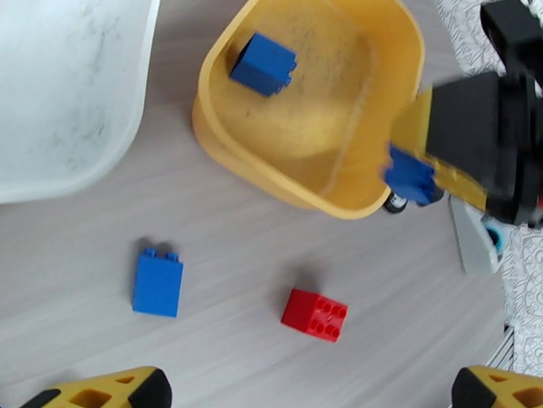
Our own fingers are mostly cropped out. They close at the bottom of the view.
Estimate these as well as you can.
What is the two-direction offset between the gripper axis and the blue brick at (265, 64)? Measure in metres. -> 0.027 left, 0.095 up
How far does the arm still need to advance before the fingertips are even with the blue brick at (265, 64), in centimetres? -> 19.9
